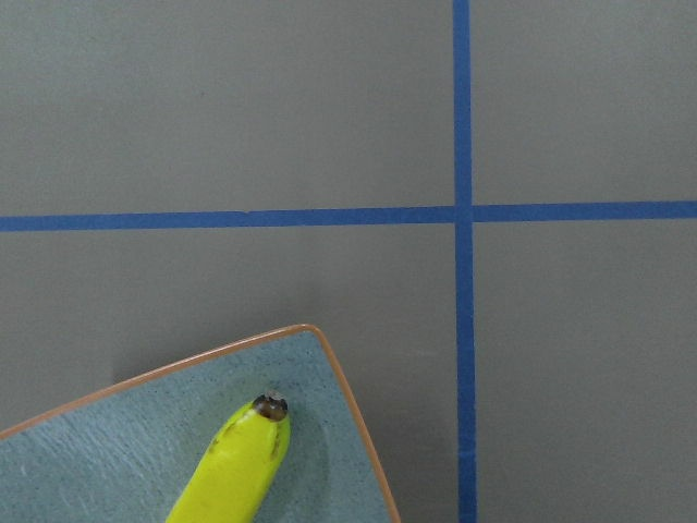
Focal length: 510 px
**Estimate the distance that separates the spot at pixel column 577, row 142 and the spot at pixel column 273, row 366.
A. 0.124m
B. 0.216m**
B

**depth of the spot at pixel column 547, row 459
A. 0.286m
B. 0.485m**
A

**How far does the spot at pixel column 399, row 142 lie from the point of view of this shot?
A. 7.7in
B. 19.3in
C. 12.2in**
C

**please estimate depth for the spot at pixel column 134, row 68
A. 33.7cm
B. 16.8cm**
A

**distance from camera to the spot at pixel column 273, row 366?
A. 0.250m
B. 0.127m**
A

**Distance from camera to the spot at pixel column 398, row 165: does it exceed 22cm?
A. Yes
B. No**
A

